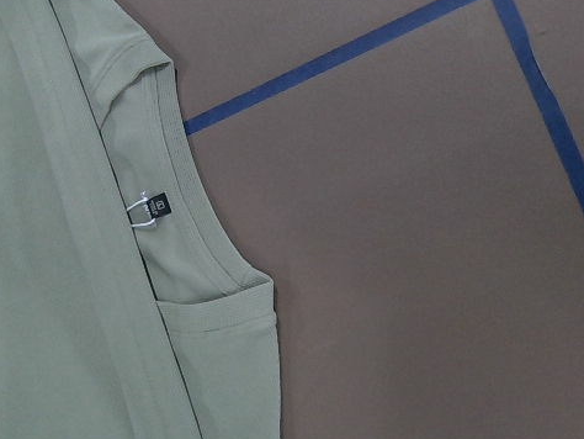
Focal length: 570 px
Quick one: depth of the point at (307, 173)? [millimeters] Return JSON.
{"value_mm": 348}
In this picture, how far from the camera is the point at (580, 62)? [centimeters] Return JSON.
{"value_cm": 30.6}
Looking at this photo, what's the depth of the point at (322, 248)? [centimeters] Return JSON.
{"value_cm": 34.5}
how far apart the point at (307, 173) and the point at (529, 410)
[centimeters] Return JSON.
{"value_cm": 17.8}
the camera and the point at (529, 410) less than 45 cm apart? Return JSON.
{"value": true}
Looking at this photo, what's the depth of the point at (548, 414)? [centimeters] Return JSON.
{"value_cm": 30.6}
